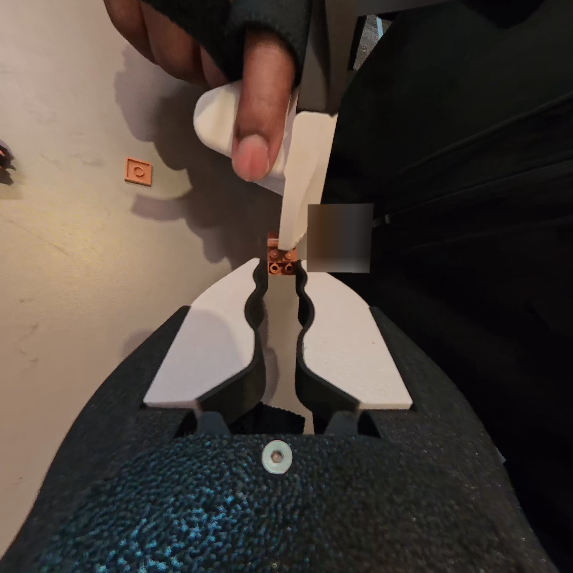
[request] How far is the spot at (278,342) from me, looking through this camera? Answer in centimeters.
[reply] 23.1 cm
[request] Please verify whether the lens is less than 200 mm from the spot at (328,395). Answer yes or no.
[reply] yes
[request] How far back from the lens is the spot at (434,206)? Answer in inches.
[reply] 8.1 in
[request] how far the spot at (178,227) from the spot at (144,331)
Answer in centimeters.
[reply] 7.8 cm
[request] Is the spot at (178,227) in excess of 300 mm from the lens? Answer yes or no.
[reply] no
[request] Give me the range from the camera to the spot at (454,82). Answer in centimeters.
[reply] 18.9 cm
